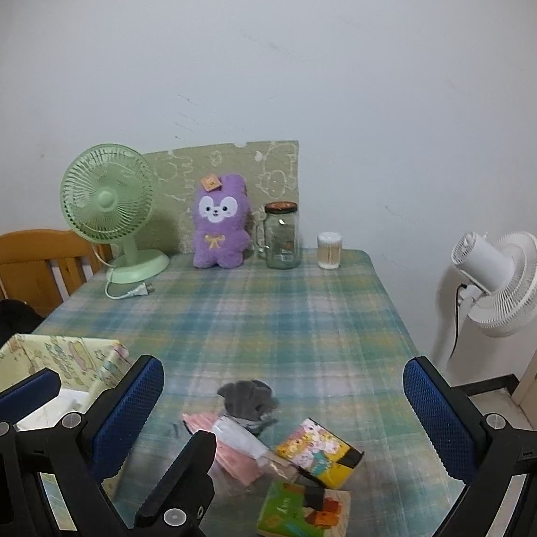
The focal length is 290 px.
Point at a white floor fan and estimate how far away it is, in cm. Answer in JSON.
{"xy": [502, 280], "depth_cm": 55.7}
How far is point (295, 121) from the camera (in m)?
0.619
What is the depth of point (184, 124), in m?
0.621
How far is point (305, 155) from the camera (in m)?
0.655
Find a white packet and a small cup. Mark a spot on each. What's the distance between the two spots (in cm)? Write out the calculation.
White packet: at (241, 432), depth ≈ 24.1 cm
Small cup: at (328, 250), depth ≈ 63.0 cm
Gap across the image ≈ 24.5 cm
Depth gap = 63.0 - 24.1 = 38.9 cm
Straight-line distance = √(gap across the image² + depth gap²) = √(24.5² + 38.9²) = 46.0 cm
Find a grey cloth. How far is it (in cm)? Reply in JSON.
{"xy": [248, 397], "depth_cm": 27.0}
